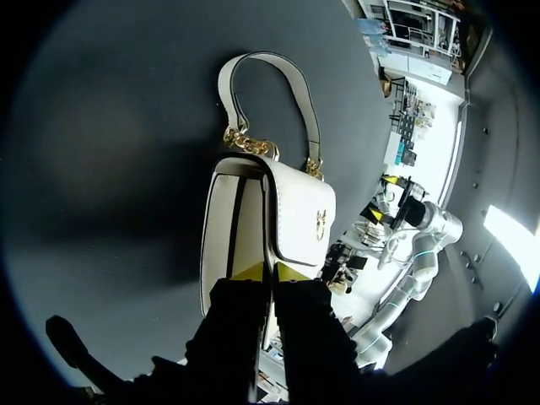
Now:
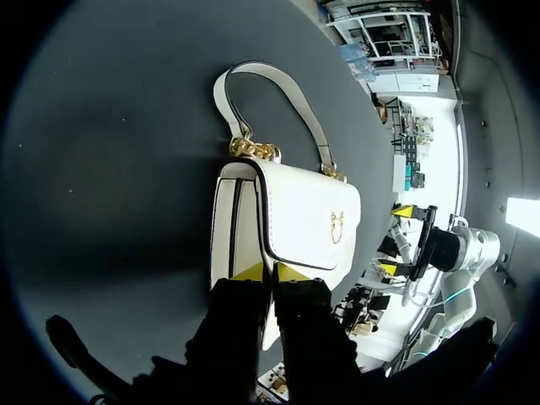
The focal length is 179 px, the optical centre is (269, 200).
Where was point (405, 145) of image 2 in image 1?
[403, 122]
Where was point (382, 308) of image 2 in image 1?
[359, 268]
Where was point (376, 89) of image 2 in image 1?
[385, 64]
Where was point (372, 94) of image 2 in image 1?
[380, 67]
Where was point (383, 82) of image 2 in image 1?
[394, 60]
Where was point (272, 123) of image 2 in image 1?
[332, 115]
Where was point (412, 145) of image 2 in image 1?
[409, 124]
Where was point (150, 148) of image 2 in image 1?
[293, 125]
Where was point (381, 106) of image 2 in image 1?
[387, 81]
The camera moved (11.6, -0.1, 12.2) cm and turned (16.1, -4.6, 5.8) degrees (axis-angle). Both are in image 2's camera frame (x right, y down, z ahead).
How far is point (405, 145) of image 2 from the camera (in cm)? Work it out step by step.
In image 1: (403, 122)
Lens distortion: too large to triangulate
Depth ≈ 371.9 cm
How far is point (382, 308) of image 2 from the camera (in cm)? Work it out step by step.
In image 1: (359, 268)
Lens distortion: too large to triangulate
Depth ≈ 158.3 cm
